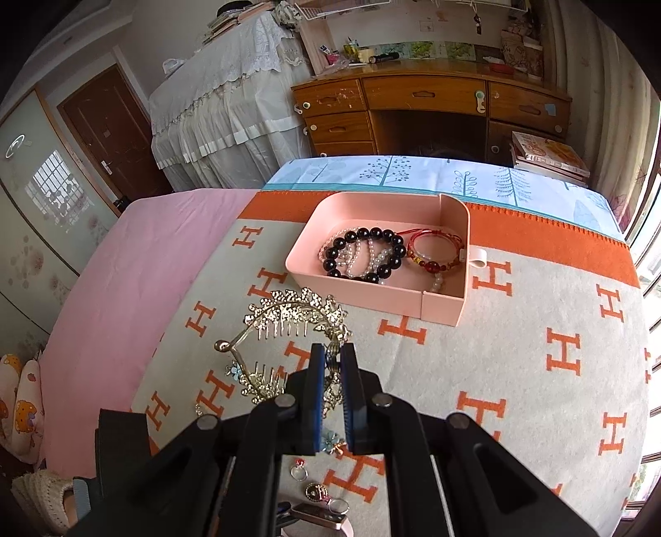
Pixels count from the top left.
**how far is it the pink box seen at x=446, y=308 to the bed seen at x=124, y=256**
Just about 48.0 in.

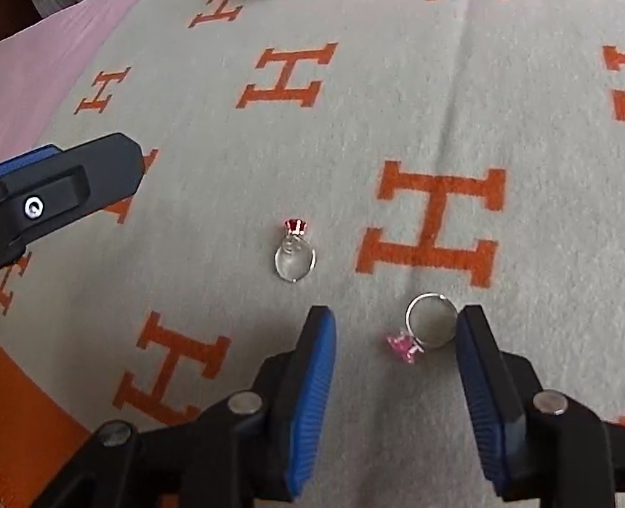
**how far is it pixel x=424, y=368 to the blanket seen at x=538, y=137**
Just about 3.5 in.

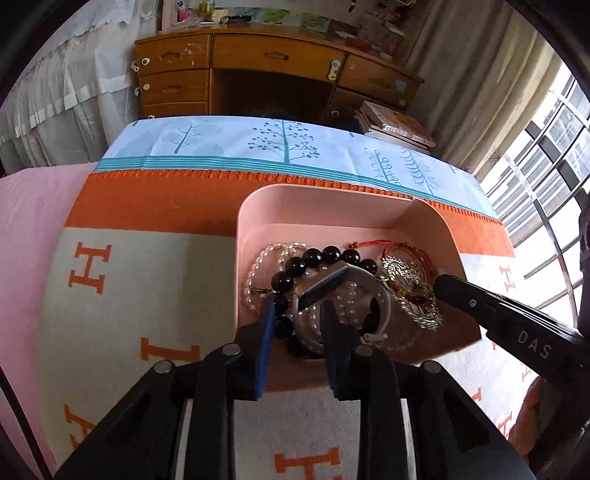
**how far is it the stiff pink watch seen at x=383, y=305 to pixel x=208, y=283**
Just about 4.8 in.

